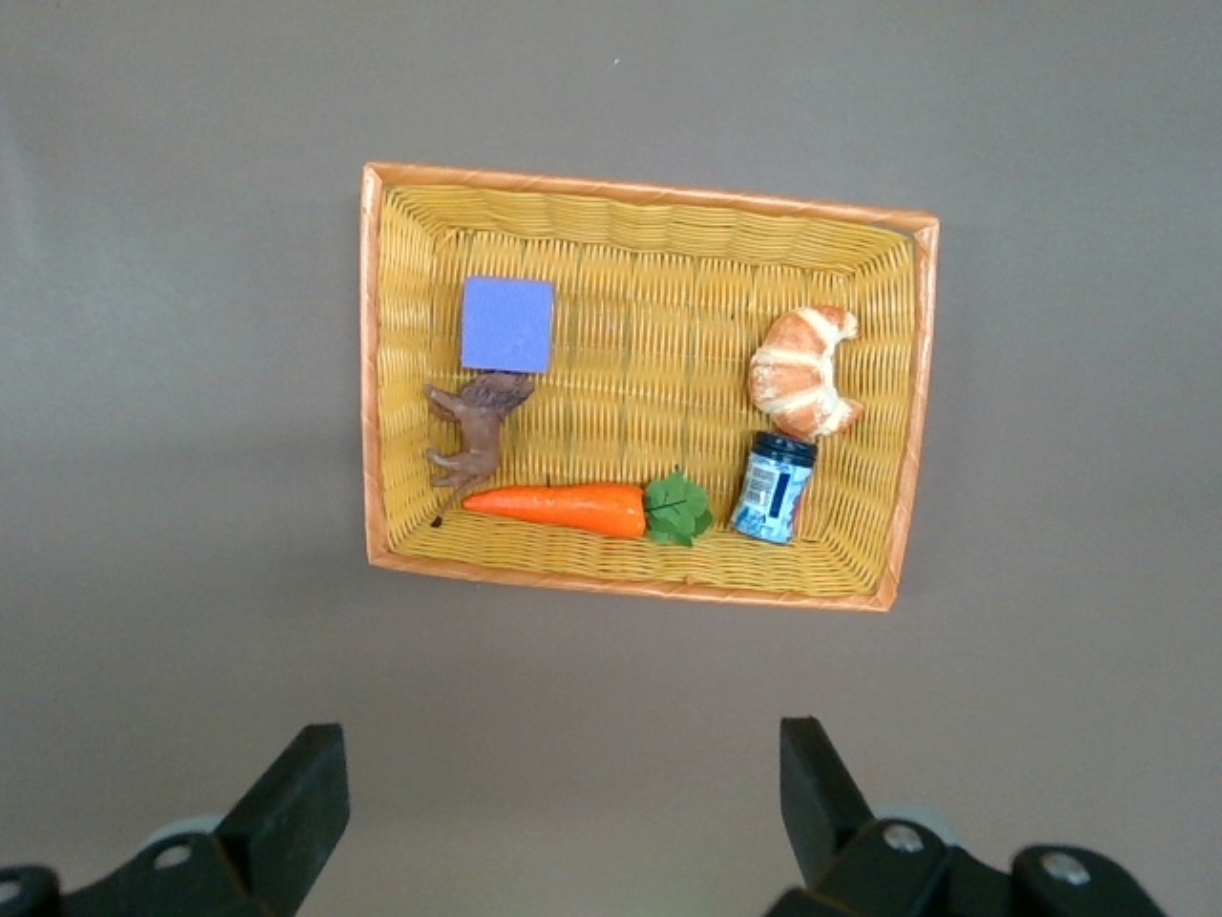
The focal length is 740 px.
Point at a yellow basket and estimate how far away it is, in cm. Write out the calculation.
Location: (673, 277)
Edges: (362, 365), (924, 414)
Size in pixels = √((924 - 362)² + (414 - 365)²) = 564 px
Actual size ≈ 39.3 cm
Distance = focal length · actual size / size in pixels = 740 · 39.3 / 564 = 51.6 cm
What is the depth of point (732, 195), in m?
0.49
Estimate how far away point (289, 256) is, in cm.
56.6
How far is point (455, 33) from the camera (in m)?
0.54
